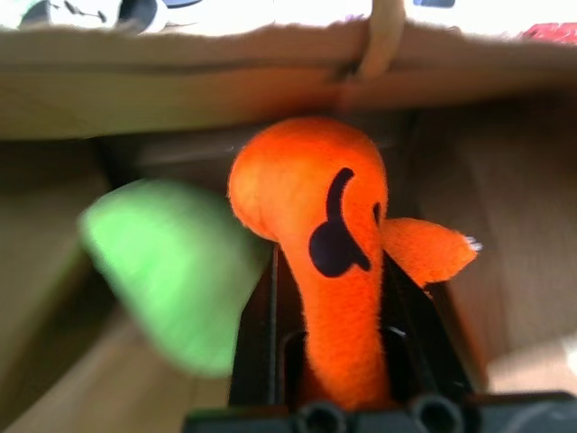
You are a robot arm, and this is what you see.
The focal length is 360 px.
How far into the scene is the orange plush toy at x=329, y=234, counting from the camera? 6.4 cm
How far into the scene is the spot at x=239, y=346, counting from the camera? 6.3 cm
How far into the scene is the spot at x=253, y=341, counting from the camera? 6.3 cm
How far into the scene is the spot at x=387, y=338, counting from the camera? 6.4 cm
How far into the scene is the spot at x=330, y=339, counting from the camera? 6.0 cm
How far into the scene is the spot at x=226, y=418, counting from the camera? 5.5 cm
